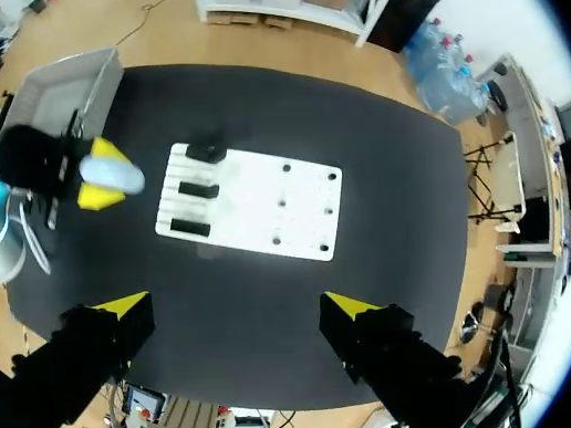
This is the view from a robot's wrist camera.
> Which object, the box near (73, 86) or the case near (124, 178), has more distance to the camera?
the box
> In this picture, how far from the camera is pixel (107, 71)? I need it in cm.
about 28.6 cm
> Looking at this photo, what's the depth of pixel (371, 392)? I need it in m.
about 0.382 m
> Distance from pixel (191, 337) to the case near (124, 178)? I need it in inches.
about 12.2 in
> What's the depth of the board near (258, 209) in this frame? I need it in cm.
about 36.9 cm
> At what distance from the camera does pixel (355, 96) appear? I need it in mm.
about 428 mm
